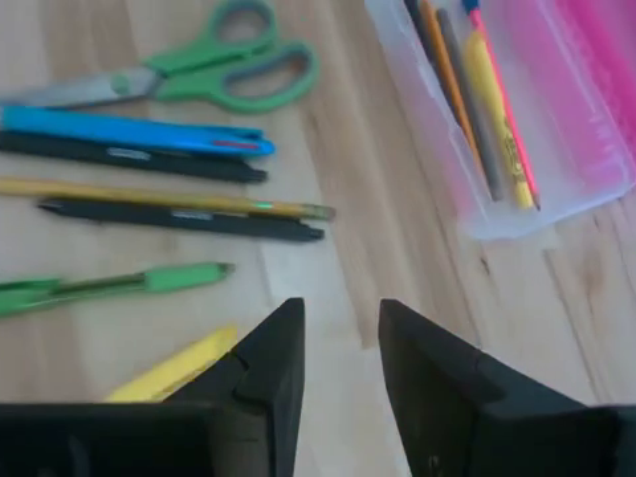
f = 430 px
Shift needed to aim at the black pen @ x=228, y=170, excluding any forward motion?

left by 5.0 cm and up by 1.0 cm

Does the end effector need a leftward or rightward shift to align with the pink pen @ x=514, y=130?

right

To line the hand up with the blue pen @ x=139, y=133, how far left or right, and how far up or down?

left by 9.4 cm and up by 3.1 cm

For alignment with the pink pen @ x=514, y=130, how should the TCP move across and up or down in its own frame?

right by 14.1 cm and up by 2.4 cm

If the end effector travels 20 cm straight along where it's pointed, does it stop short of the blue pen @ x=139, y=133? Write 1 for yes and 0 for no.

0

